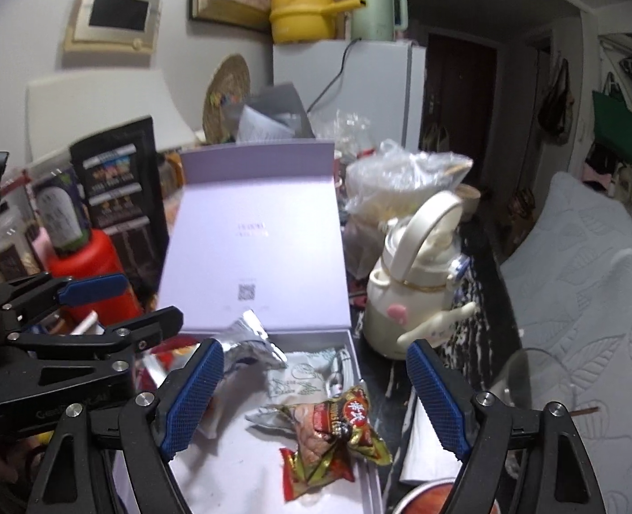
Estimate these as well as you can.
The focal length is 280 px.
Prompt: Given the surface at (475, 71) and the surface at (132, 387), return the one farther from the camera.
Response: the surface at (475, 71)

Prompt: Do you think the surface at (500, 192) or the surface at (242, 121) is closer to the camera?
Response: the surface at (242, 121)

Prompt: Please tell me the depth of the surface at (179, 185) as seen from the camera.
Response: approx. 497 mm

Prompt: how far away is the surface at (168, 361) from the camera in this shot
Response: approx. 200 mm

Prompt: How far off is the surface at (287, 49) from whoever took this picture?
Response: approx. 738 mm

